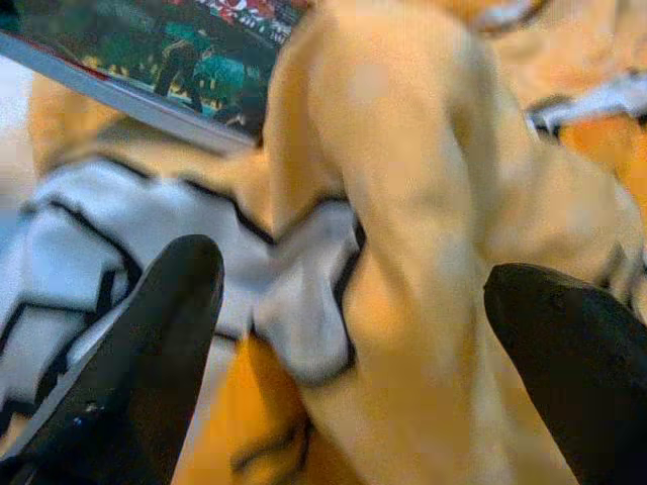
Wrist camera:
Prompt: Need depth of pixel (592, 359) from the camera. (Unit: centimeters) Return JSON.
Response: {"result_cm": 6.7}

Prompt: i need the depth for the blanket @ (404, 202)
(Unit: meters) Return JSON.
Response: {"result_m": 0.105}

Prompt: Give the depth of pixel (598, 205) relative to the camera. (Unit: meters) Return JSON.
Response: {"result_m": 0.150}

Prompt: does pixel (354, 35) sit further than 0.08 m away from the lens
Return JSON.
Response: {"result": true}

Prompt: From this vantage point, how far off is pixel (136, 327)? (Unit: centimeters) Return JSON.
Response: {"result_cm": 6.5}

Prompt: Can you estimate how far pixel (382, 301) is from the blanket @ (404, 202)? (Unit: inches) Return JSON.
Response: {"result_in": 1.1}

